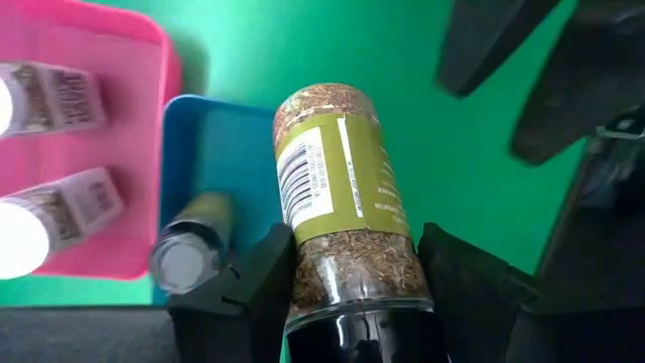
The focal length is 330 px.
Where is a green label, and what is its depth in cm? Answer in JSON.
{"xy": [339, 193], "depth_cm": 9.7}
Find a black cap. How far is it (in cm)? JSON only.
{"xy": [388, 334], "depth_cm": 7.7}
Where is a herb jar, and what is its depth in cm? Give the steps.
Pixel: (56, 212)
Edge pixels: (41, 184), (64, 248)
Size in pixels = √((64 - 41)² + (248 - 184)²) = 68 px
True size ≈ 4.3 cm
Depth = focal length × true size / size in pixels = 330 × 4.3 / 68 = 20.9 cm
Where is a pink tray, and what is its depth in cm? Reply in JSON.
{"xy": [99, 39], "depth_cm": 24.7}
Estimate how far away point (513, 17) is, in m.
0.069
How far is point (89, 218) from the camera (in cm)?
22.3
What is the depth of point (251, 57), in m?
0.275
